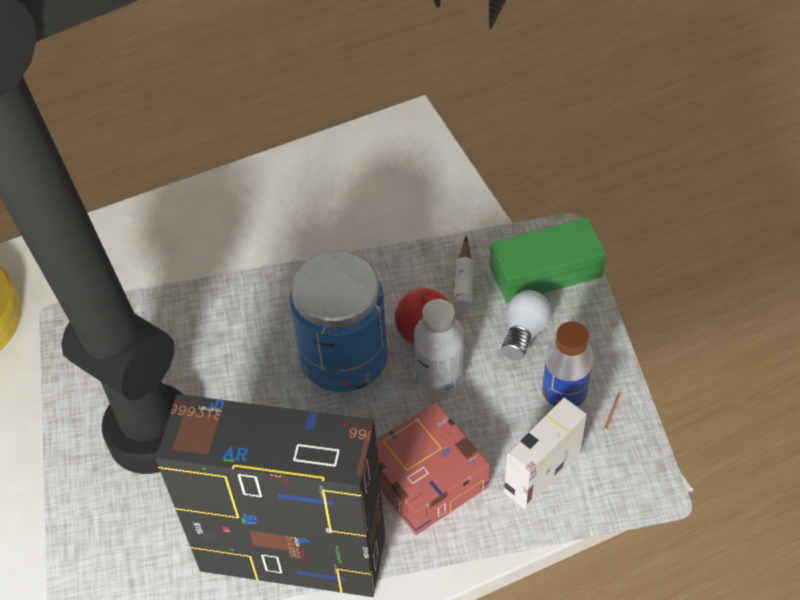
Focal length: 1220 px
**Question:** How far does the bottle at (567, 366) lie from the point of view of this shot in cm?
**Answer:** 113.7 cm

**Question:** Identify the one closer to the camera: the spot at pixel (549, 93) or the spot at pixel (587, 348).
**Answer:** the spot at pixel (587, 348)

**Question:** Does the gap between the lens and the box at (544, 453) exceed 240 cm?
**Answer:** nope

